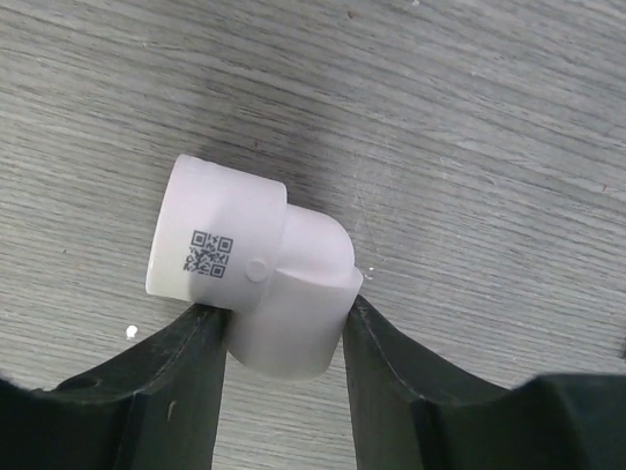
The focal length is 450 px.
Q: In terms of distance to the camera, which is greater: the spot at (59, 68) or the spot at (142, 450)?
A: The spot at (59, 68).
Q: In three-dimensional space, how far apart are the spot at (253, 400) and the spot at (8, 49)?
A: About 0.133 metres.
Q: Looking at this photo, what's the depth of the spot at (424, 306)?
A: About 0.158 metres.
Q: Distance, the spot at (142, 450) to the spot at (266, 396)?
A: About 0.103 metres.
